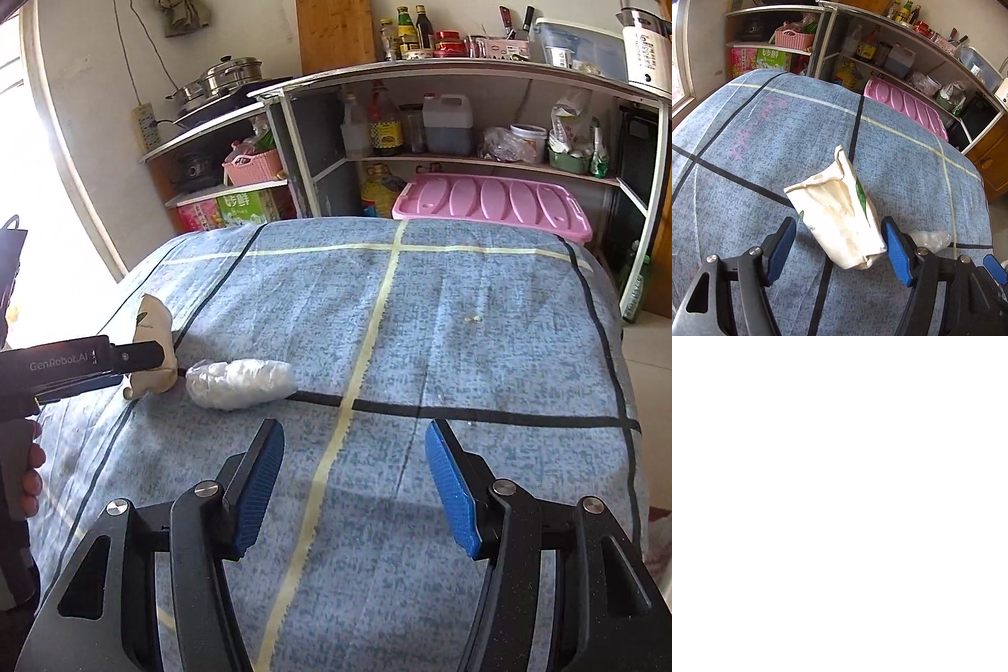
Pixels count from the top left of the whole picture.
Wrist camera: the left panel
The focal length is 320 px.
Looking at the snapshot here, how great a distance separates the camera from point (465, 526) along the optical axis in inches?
2.58

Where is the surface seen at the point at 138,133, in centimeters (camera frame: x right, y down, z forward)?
(-81.5, -82.9, 91.4)

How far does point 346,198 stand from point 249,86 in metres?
0.570

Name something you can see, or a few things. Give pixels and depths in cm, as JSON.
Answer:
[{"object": "cloth", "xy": [483, 319], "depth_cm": 19.0}, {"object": "carton", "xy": [153, 330], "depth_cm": 21.2}, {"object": "plastic wrap", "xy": [240, 384], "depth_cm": 17.5}]

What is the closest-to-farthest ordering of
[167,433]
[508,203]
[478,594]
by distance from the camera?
[478,594]
[167,433]
[508,203]

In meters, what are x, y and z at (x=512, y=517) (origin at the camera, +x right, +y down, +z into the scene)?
(0.042, 0.043, 0.058)

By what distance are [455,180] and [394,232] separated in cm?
77.6

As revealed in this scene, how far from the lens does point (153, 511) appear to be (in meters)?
0.068

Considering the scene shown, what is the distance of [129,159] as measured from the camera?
0.941 m

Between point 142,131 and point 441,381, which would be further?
point 142,131

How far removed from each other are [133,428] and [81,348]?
3.72 inches

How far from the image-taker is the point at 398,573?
10.2cm

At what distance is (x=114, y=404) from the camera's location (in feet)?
0.707

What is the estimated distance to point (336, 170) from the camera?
1.033m

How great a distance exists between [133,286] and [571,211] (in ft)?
3.208

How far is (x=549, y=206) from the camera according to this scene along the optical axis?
0.666 metres

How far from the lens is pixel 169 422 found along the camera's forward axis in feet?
0.620

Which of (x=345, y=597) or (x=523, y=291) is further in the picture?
(x=523, y=291)
